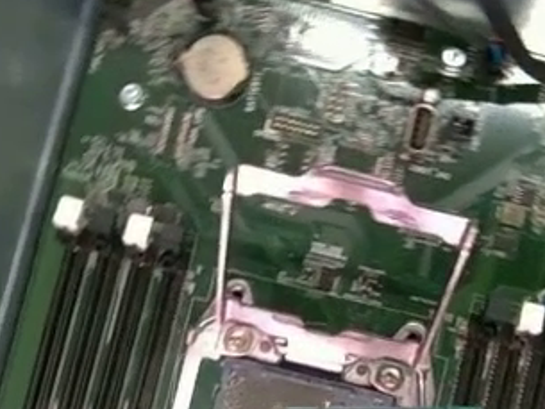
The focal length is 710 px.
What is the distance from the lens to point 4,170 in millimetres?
200

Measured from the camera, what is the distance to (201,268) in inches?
8.67

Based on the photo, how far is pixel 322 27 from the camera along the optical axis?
0.225 m

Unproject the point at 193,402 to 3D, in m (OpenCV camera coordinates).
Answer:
(-0.023, 0.060, 0.215)

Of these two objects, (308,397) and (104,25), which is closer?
(308,397)

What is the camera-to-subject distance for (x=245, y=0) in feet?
0.747

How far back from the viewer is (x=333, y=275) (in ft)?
0.711

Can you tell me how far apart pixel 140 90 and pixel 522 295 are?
0.441 ft

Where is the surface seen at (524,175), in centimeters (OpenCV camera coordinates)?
(7.9, -0.9, 21.5)

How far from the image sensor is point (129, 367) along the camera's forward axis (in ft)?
0.714

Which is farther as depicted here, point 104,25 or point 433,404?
point 104,25

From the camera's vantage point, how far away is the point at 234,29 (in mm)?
227

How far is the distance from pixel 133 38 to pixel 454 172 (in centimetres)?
10.9

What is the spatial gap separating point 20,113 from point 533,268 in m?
0.156

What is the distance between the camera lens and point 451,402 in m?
0.209

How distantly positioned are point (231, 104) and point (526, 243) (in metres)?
0.101

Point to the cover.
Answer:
(342,191)
